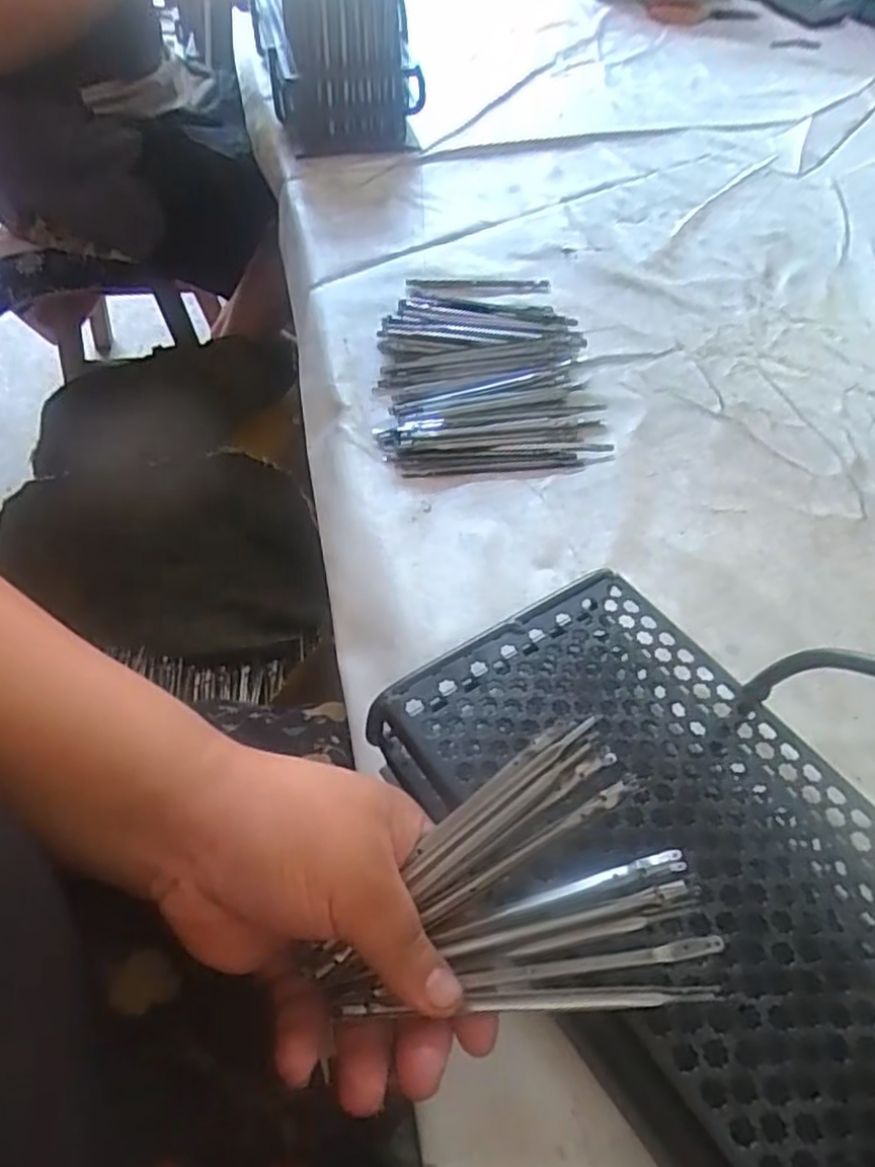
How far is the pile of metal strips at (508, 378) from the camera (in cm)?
59.4
